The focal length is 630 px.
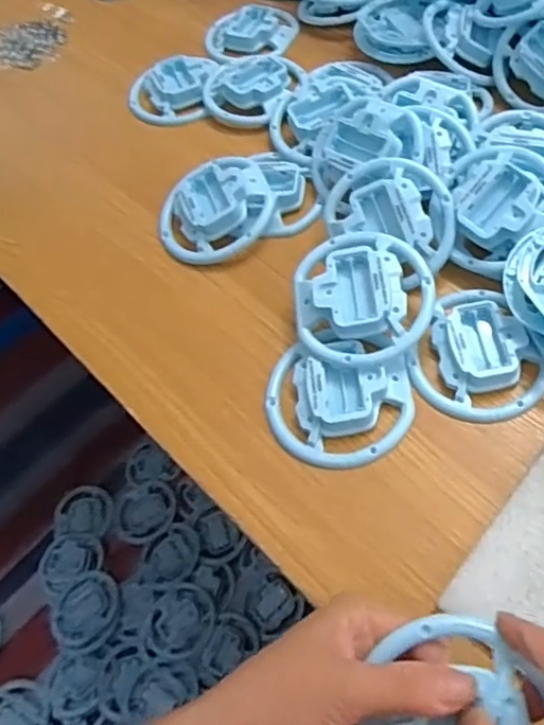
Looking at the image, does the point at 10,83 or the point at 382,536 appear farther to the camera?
the point at 10,83

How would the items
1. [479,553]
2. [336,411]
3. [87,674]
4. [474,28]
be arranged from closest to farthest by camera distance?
1. [479,553]
2. [336,411]
3. [474,28]
4. [87,674]

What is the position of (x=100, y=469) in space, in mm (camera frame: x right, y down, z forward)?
(-290, 179, 1227)

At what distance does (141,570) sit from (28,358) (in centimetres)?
39.0

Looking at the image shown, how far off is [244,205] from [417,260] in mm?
156

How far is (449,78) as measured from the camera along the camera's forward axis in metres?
0.543

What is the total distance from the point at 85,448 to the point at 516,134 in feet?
3.055

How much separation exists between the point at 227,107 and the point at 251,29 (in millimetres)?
110

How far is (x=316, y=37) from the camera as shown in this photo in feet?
2.139

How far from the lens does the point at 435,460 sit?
0.409m

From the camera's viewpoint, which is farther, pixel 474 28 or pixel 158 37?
pixel 158 37

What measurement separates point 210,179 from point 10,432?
0.656 metres

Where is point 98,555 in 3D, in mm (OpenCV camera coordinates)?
(-268, 305, 1144)

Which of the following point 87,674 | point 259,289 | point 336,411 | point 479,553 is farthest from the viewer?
point 87,674

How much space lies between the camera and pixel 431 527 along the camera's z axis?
391 mm

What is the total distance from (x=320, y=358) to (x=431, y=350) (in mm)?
79

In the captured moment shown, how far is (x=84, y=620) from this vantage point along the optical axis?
1.088m

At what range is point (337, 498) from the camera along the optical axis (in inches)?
16.33

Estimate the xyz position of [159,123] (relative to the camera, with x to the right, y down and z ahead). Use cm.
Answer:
(-10.7, -23.8, 62.4)

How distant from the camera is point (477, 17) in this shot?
0.540 meters

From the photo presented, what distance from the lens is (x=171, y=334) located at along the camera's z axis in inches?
19.50

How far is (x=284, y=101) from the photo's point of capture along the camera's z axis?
0.574m

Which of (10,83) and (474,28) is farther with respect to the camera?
(10,83)
